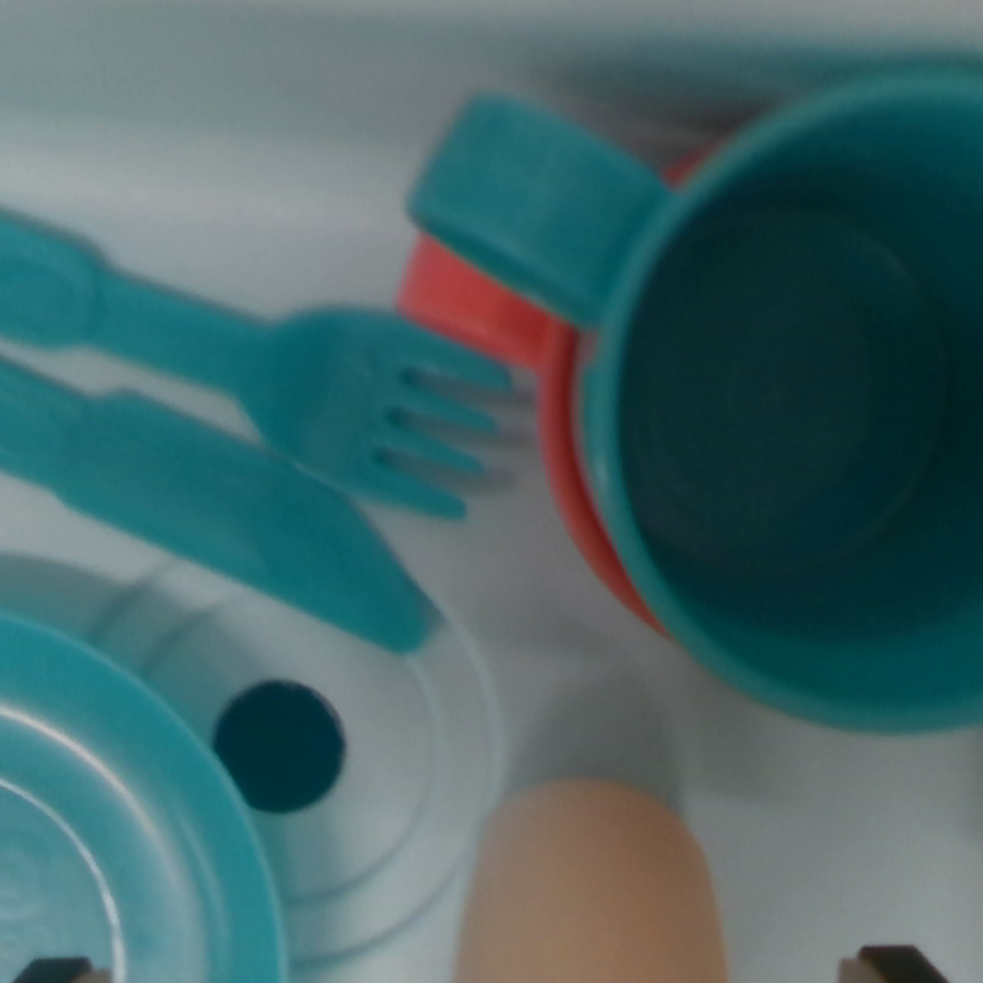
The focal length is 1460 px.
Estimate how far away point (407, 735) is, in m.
0.197
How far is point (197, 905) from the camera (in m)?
0.190
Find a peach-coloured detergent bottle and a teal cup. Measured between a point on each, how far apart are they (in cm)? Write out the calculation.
Peach-coloured detergent bottle: at (594, 938), depth ≈ 14.0 cm
Teal cup: at (907, 388), depth ≈ 16.9 cm
Difference in the image plane ≈ 6.7 cm
Depth difference = 16.9 - 14.0 = 2.9 cm
Total distance = sqrt(difference in the image plane^2 + depth difference^2) = sqrt(6.7^2 + 2.9^2) = 7.3 cm
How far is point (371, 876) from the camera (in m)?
0.198
